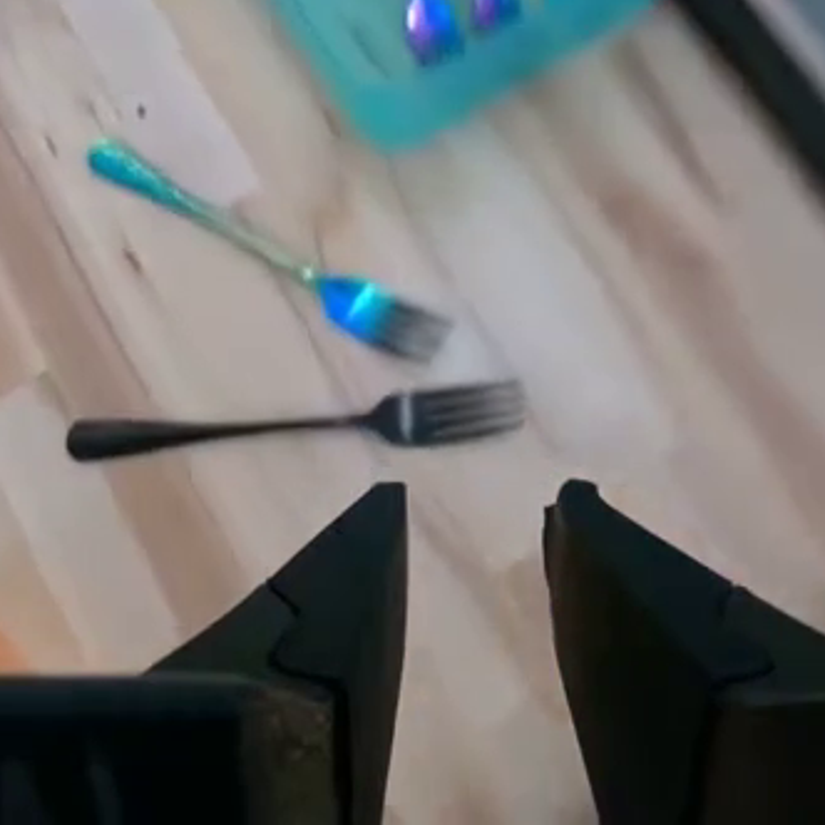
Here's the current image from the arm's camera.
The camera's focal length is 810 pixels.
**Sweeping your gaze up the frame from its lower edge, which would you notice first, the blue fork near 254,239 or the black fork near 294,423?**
the black fork

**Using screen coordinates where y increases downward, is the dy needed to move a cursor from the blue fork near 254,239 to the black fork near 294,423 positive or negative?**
positive

